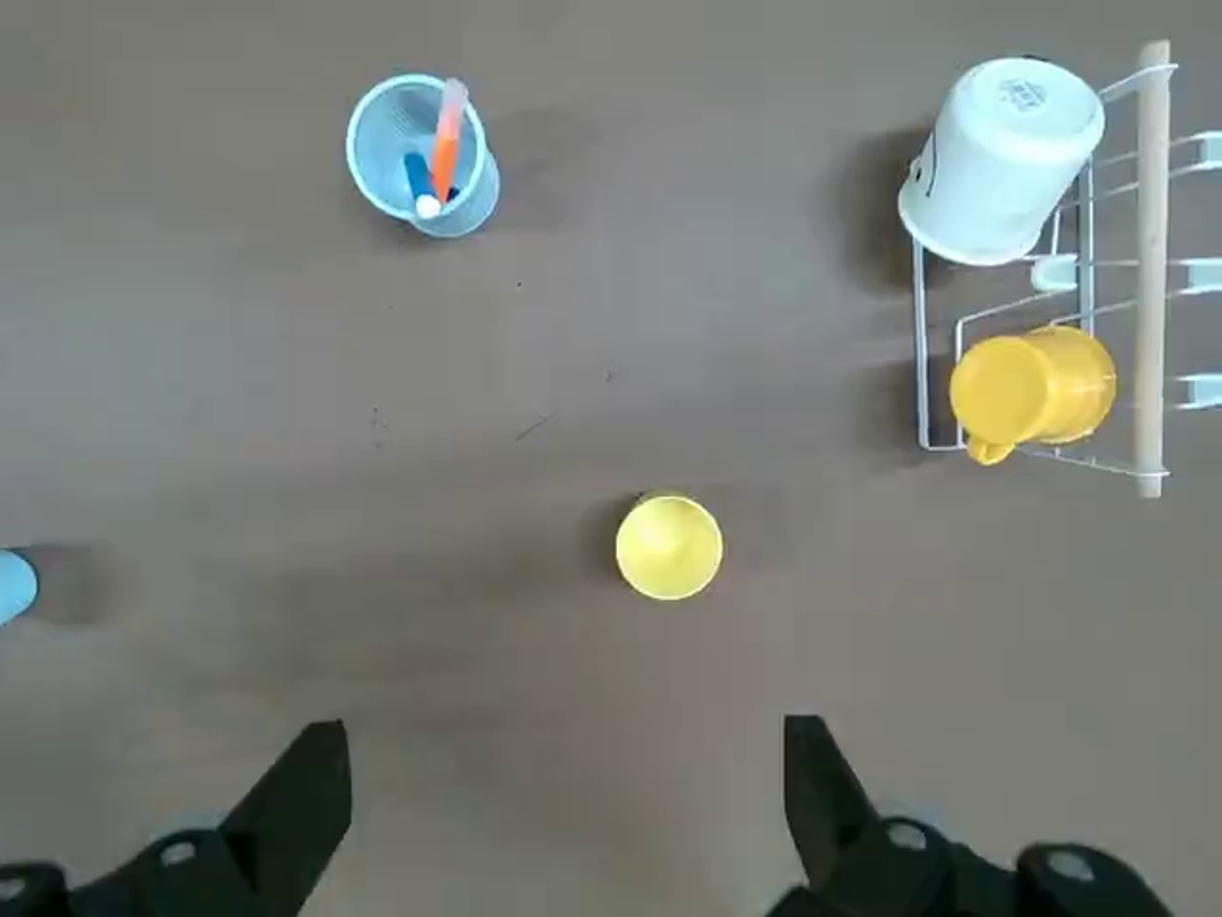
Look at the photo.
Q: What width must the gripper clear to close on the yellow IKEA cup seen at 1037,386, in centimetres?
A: 6.8 centimetres
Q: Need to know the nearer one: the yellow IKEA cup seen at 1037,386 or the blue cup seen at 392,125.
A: the yellow IKEA cup
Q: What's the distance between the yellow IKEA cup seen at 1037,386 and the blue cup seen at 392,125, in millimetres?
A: 448 millimetres
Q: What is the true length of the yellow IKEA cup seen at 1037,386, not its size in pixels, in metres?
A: 0.099 metres
